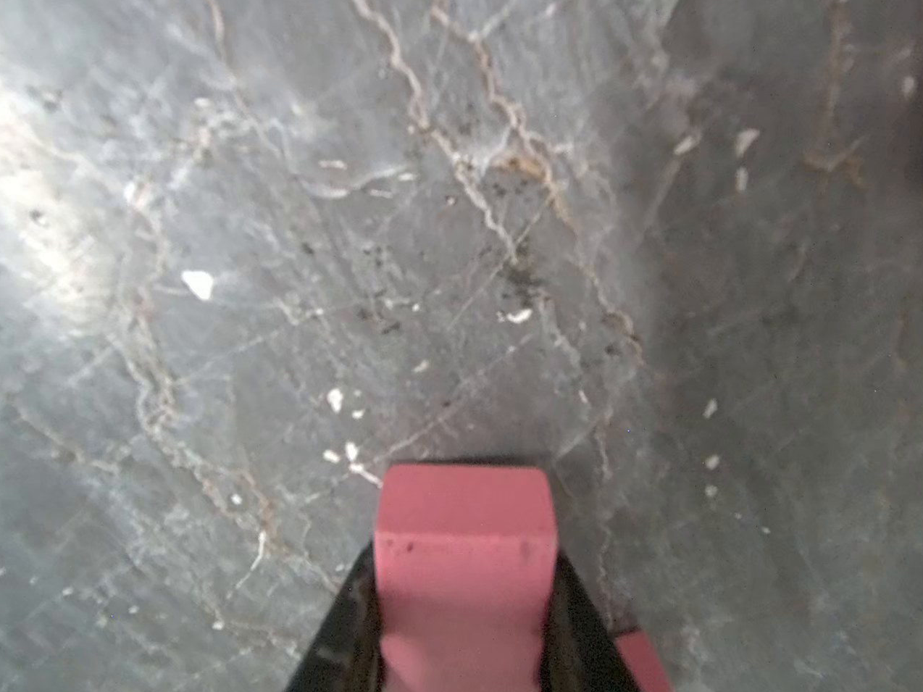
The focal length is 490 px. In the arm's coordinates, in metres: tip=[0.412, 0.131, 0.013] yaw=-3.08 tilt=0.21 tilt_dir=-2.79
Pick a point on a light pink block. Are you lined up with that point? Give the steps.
Light pink block: pixel (461, 573)
Spot straight below the gripper: (469, 572)
Gap right in the picture ≈ -0.004 m
Gap up in the picture ≈ 0.015 m
Picture right, in the arm's axes = (cos(yaw), sin(yaw)) = (cos(-3.08), sin(-3.08)) = (-0.998, -0.062)
Picture up, in the arm's axes = (-sin(yaw), cos(yaw)) = (0.062, -0.998)
Move = gap right × picture right + gap up × picture up = -0.004 × (-0.998, -0.062) + 0.015 × (0.062, -0.998) = (0.005, -0.015) m
New position = tip + move = (0.412, 0.131) + (0.005, -0.015) = (0.417, 0.116) m
Distance to move = √(0.005² + (-0.015)²) = 0.016 m
Lined up (within 0.02 m)? 0.016 < 0.02, so yes
